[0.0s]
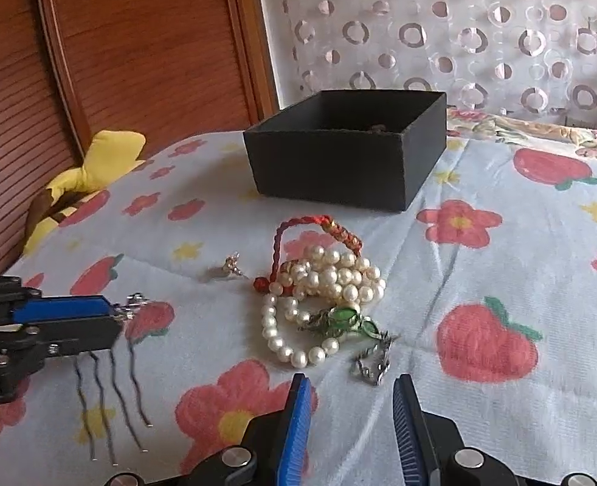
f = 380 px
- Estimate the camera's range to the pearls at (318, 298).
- 19.0 cm.
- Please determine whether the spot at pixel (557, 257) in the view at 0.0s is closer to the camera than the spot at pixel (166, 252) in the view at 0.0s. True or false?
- True.
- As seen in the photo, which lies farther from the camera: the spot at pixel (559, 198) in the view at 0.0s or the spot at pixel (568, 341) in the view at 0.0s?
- The spot at pixel (559, 198) in the view at 0.0s.
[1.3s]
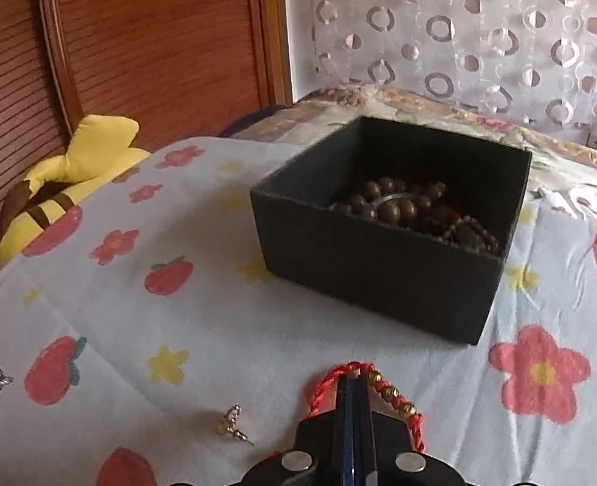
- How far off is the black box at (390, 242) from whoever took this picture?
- 15.6 cm.
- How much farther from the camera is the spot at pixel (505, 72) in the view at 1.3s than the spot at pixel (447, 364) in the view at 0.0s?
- 140.1 cm.
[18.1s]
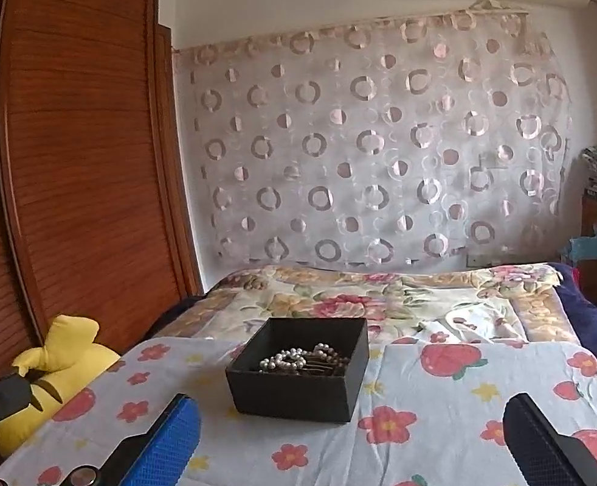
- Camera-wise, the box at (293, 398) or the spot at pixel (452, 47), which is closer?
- The box at (293, 398).
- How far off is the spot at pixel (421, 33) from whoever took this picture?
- 183.5 cm.
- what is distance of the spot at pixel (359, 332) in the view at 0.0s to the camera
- 16.6 cm.
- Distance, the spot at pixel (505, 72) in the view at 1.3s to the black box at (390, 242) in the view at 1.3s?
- 191.4 cm.
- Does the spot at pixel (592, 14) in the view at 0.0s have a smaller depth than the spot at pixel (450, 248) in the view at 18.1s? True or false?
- True.
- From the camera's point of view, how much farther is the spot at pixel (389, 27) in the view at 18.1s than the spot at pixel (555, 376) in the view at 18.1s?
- 155.4 cm.
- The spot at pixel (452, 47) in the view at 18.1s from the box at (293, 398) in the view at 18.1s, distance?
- 211.8 cm.
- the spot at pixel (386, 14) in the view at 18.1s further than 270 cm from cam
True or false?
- False.
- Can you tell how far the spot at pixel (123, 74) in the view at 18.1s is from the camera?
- 116.6 cm.
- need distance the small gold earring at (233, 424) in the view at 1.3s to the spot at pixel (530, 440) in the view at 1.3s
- 13.0 cm.
